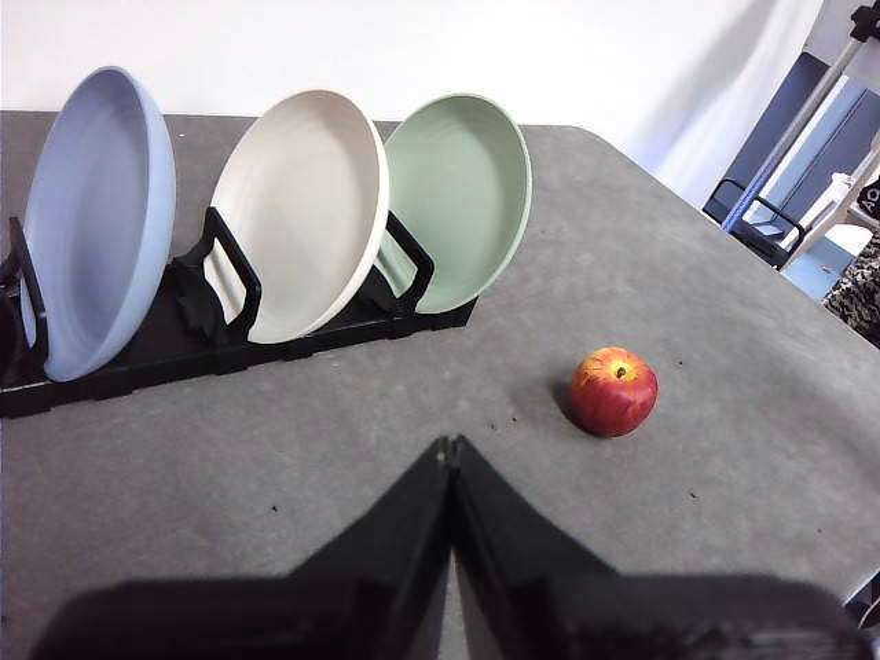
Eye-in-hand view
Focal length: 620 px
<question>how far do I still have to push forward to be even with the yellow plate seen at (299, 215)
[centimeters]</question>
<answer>Looks like 40.8 cm.</answer>
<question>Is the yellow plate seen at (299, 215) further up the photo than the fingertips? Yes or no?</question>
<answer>Yes.</answer>
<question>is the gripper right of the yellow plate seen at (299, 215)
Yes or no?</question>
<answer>Yes.</answer>
